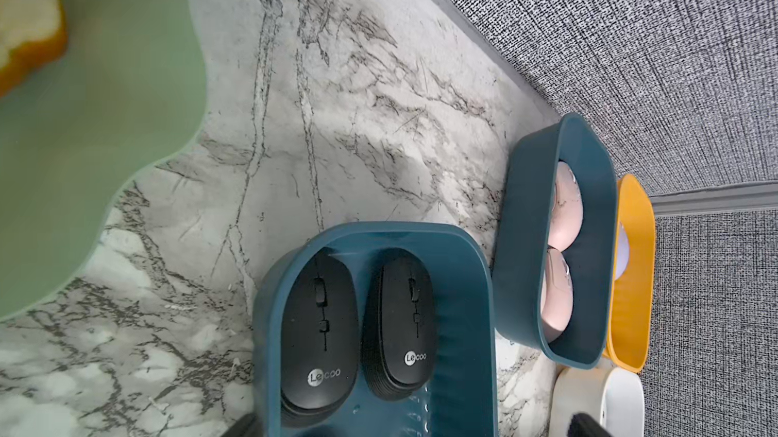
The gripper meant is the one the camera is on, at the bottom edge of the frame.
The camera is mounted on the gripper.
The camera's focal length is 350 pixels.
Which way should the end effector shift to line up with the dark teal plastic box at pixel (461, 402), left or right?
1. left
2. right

2

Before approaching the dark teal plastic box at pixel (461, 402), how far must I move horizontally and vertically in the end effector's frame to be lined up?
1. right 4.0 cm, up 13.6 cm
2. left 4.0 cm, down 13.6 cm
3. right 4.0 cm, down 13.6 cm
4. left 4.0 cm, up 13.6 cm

3

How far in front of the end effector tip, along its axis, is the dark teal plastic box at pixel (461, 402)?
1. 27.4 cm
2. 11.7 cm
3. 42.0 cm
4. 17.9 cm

2

